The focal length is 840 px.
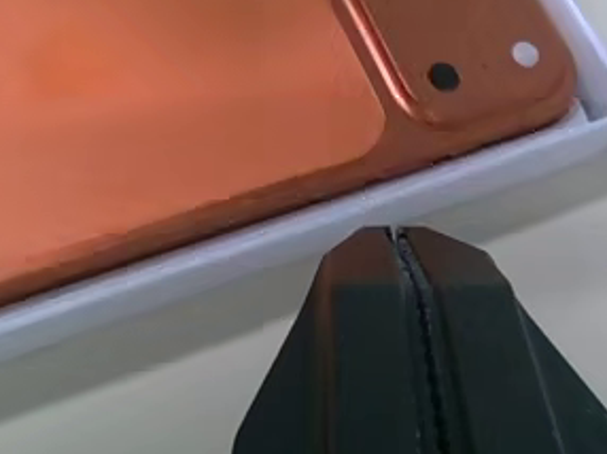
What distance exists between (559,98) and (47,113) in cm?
10.9

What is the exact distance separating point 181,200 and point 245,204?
0.012 metres

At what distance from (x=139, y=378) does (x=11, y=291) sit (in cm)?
3.0

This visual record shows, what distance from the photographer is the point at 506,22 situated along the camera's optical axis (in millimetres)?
188

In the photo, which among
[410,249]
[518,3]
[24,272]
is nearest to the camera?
[410,249]

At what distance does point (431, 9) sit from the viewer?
0.186 metres

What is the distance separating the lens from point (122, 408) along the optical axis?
159 mm

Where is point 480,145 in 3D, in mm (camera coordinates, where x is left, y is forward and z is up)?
(-39, 181, 18)

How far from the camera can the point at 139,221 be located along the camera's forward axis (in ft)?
0.501

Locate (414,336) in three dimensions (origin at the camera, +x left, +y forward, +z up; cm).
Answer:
(-1.0, 7.3, -0.9)

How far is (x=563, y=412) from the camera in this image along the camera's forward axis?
2.61 inches

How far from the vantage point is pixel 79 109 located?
0.160 meters

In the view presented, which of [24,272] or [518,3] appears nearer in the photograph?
[24,272]

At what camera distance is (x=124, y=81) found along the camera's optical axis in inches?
6.49

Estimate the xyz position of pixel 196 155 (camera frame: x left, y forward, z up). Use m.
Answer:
(0.021, 0.161, 0.014)

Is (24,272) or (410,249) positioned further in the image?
(24,272)

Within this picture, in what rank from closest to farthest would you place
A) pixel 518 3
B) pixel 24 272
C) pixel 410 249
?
pixel 410 249 < pixel 24 272 < pixel 518 3

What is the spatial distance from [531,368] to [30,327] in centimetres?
10.7

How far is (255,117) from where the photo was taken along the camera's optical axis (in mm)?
168

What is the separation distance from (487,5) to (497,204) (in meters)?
0.046

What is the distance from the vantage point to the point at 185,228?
156 millimetres
